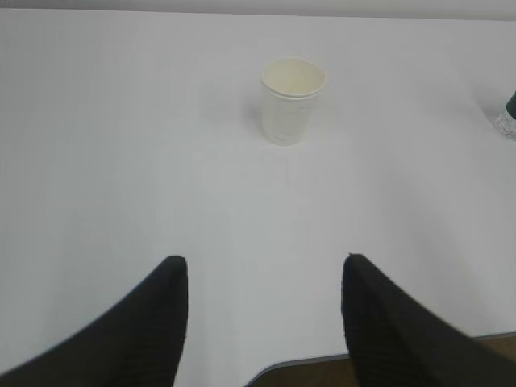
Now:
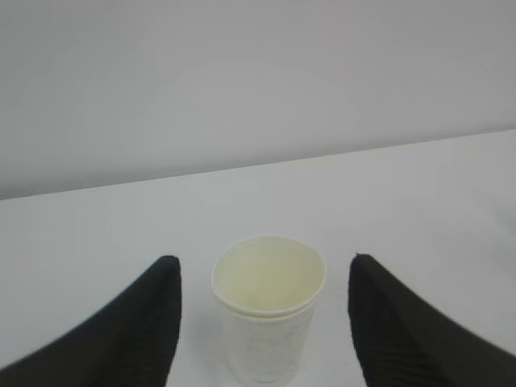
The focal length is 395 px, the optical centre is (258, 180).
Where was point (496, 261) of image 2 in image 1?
[449, 110]
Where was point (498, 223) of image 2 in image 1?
[467, 88]
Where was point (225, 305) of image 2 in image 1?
[267, 87]
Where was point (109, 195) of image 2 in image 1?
[194, 21]
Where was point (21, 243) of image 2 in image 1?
[141, 43]
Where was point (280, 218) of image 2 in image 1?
[312, 59]
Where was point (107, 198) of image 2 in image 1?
[193, 23]
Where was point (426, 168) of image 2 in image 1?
[438, 40]
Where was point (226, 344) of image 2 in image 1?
[264, 114]
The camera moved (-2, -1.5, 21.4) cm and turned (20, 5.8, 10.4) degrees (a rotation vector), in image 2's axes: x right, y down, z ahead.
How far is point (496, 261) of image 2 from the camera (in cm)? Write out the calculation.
Match in image 1: (449, 110)
Lens distortion: small
Corrected for the turn = (449, 110) rotated by (-20, -5.8, -10.4) degrees = (397, 220)
Disparity in x = 397 - 496 = -99 px
Pixels from centre = 397 - 258 = 139 px
Depth = (focal length * move right - pixels from centre * move ahead) / disparity = (395 * (-2) - 139 * 21.4) / (-99) = (-790 - 2974.6) / (-99) = -3764.6 / (-99) = 38.0 cm
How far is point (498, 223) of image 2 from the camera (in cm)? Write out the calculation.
Match in image 1: (467, 88)
Lens distortion: small
Corrected for the turn = (467, 88) rotated by (-20, -5.8, -10.4) degrees = (406, 198)
Disparity in x = 406 - 498 = -92 px
Pixels from centre = 406 - 258 = 148 px
Depth = (focal length * move right - pixels from centre * move ahead) / disparity = (395 * (-2) - 148 * 21.4) / (-92) = (-790 - 3167.2) / (-92) = -3957.2 / (-92) = 43.0 cm
